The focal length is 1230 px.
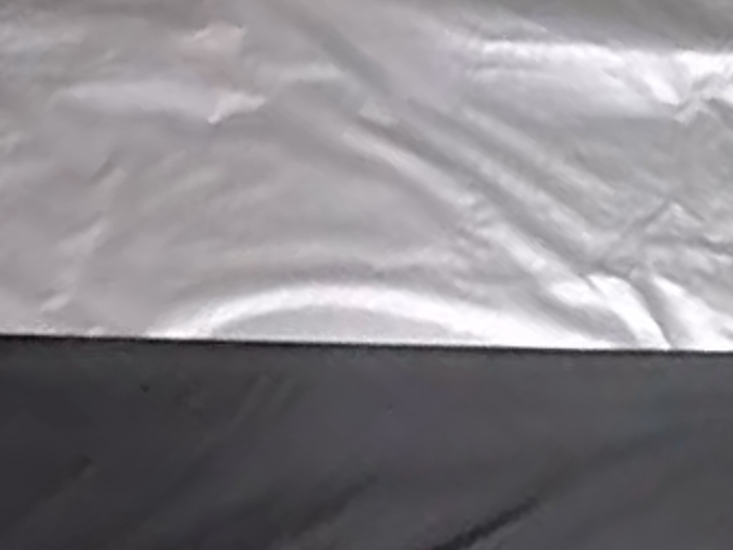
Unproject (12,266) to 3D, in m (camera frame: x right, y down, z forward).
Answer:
(-0.229, -0.006, 0.813)

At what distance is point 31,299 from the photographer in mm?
791

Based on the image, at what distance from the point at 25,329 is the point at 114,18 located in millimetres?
316

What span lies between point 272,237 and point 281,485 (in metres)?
0.201

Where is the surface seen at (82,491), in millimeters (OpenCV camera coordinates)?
(-158, 121, 695)

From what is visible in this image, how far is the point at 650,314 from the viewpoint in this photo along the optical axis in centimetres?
76.2

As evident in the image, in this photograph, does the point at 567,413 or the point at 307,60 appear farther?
the point at 307,60

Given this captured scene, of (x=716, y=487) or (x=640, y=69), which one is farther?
(x=640, y=69)

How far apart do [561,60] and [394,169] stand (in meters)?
0.159

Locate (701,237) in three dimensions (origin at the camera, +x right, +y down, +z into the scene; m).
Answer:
(0.222, -0.025, 0.805)

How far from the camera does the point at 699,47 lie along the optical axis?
928 millimetres

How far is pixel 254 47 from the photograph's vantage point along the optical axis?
0.972 m

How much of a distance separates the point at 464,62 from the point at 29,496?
0.446 meters

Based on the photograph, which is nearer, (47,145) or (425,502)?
(425,502)

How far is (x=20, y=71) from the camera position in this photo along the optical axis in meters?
0.940

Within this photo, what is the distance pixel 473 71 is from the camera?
0.917m

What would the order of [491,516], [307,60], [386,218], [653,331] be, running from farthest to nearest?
[307,60], [386,218], [653,331], [491,516]

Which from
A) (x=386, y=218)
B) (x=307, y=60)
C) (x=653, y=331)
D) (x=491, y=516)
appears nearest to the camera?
(x=491, y=516)

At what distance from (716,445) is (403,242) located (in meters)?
0.251

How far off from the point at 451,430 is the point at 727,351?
17.7 cm

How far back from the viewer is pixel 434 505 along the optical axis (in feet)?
2.200

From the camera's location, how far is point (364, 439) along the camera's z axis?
0.706 meters

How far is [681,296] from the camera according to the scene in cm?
77.1
